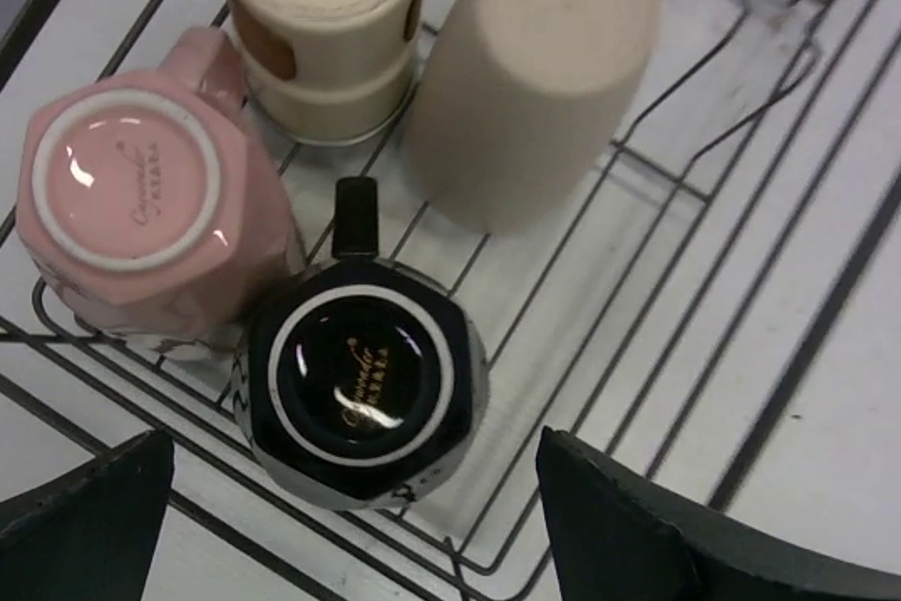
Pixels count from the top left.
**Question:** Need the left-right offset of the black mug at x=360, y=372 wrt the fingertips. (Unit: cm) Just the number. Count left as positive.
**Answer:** -0.3

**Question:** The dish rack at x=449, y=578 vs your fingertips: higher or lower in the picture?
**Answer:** lower

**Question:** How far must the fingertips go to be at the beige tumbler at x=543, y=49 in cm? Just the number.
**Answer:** 12.8

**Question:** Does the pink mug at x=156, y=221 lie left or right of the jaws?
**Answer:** left

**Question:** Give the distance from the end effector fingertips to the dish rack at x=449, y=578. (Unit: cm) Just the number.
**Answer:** 16.4

